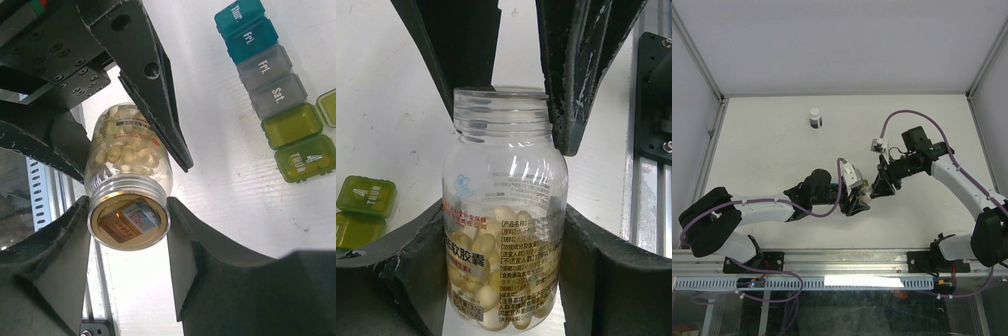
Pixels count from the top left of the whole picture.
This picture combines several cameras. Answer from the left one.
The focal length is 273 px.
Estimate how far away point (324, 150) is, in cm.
20.7
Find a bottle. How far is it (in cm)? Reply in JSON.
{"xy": [129, 178], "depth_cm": 12.6}
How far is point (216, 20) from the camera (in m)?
0.259
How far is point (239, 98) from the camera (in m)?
0.265
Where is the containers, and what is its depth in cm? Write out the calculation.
Pixel: (272, 88)
Edges: (271, 83), (284, 110)
Size in pixels = sqrt((284 - 271)^2 + (110 - 83)^2) = 30 px
True size ≈ 2.6 cm
Distance = focal length * true size / size in pixels = 273 * 2.6 / 30 = 23.7 cm
